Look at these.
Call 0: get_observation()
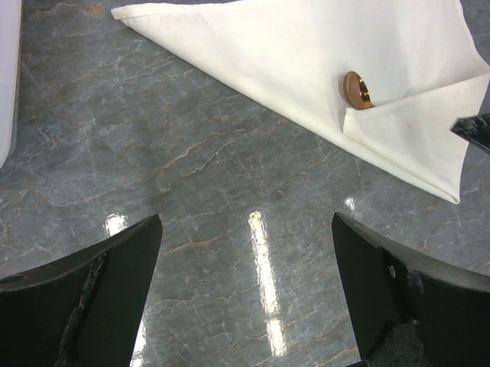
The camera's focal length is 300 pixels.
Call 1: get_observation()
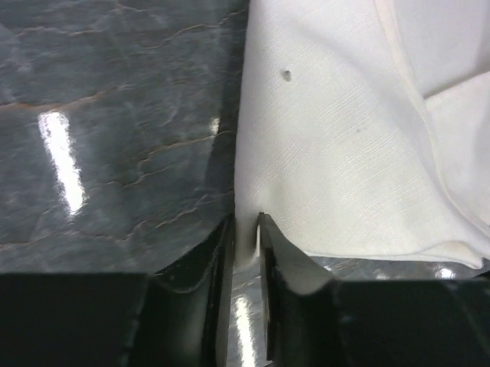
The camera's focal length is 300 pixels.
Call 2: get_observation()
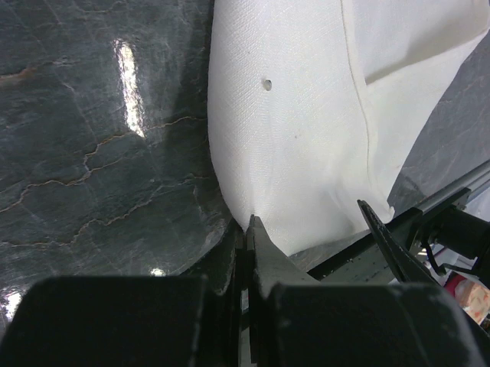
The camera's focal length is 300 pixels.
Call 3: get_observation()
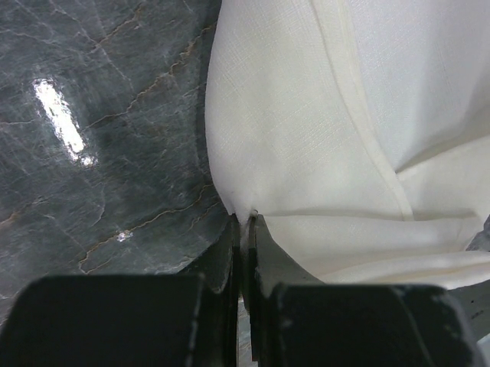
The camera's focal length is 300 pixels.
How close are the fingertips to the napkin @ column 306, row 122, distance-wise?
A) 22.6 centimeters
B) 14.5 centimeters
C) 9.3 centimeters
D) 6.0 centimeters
D) 6.0 centimeters
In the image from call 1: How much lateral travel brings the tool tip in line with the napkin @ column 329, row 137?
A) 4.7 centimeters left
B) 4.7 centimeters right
B) 4.7 centimeters right
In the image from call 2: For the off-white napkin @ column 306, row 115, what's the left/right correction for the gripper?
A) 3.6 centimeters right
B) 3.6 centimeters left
A) 3.6 centimeters right
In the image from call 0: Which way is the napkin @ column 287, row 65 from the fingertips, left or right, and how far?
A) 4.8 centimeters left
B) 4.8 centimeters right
B) 4.8 centimeters right
